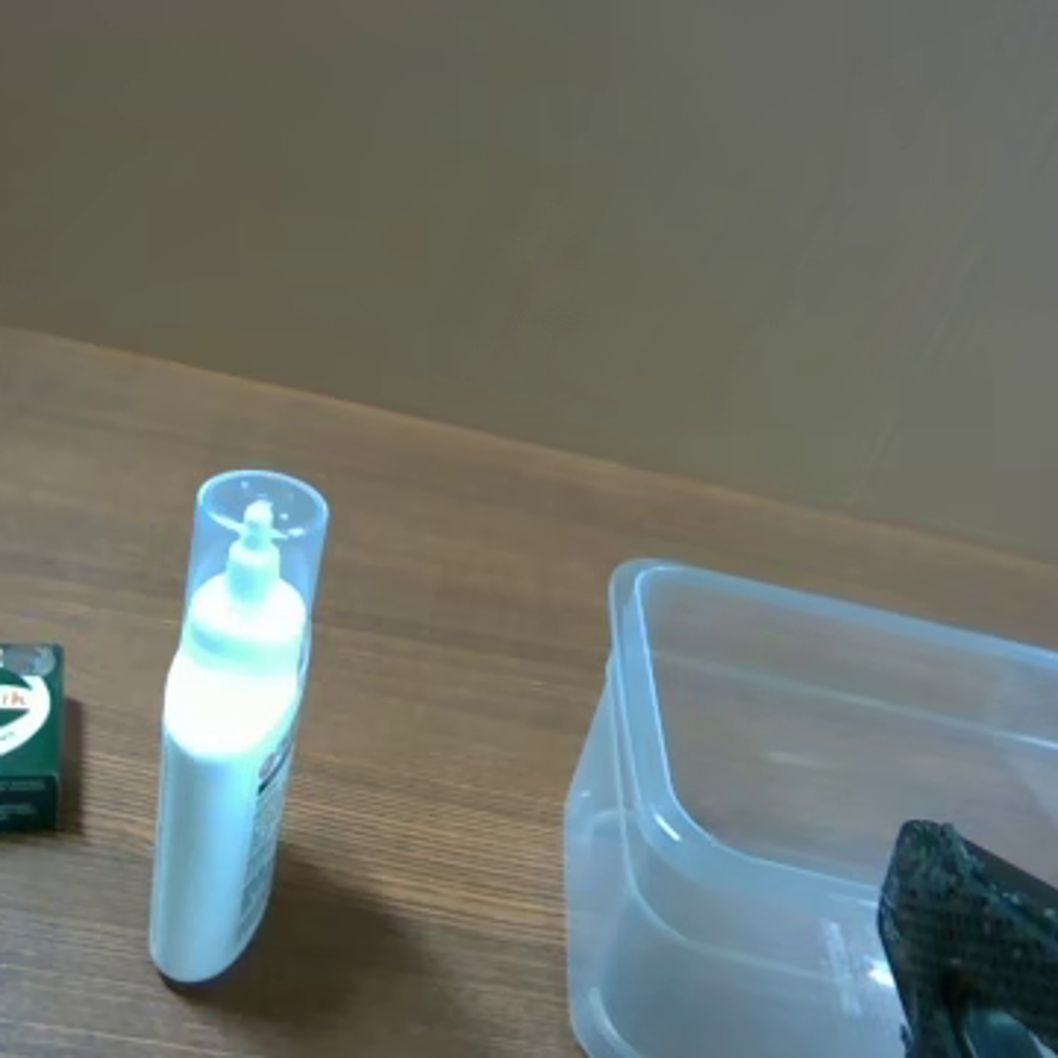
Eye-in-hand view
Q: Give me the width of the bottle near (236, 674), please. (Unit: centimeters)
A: 2.9cm.
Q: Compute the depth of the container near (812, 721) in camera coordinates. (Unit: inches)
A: 13.0in.
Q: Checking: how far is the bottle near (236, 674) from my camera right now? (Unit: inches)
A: 8.4in.
